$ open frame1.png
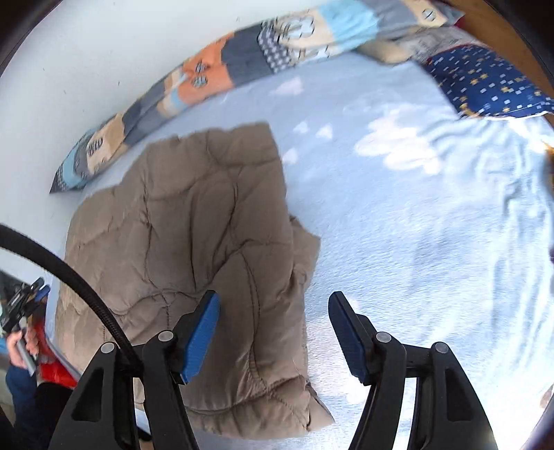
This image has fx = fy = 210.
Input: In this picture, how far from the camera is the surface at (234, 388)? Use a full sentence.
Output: The distance between the lens and the surface at (234, 388) is 4.3 in.
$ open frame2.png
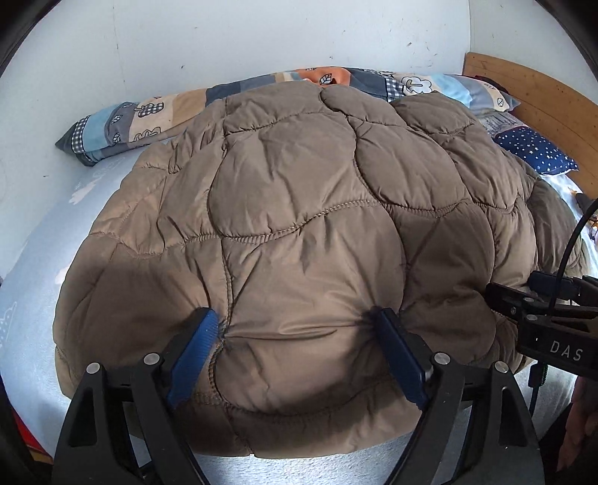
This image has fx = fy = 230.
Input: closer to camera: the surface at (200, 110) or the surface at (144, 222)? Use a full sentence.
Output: In this photo, of the surface at (200, 110) and the surface at (144, 222), the one closer to the camera is the surface at (144, 222).
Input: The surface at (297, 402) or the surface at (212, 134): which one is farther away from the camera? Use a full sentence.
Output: Depth comparison of the surface at (297, 402) and the surface at (212, 134): the farther is the surface at (212, 134).
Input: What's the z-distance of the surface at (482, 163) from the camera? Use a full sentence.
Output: The estimated depth of the surface at (482, 163) from the camera is 4.8 in.
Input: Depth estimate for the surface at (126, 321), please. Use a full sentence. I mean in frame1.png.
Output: The camera is separated from the surface at (126, 321) by 7.2 in.
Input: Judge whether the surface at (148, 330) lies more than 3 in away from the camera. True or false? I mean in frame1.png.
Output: true
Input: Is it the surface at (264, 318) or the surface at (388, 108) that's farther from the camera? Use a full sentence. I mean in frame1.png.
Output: Of the surface at (264, 318) and the surface at (388, 108), the one with the larger depth is the surface at (388, 108).
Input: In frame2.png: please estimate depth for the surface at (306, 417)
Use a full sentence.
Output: Judging by eye, the surface at (306, 417) is 3.0 in from the camera.
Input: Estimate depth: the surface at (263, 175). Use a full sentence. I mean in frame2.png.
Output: Judging by eye, the surface at (263, 175) is 4.3 in from the camera.
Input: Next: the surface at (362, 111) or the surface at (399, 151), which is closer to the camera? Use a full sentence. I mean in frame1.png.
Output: Between the surface at (399, 151) and the surface at (362, 111), the nearer to the camera turns out to be the surface at (399, 151).
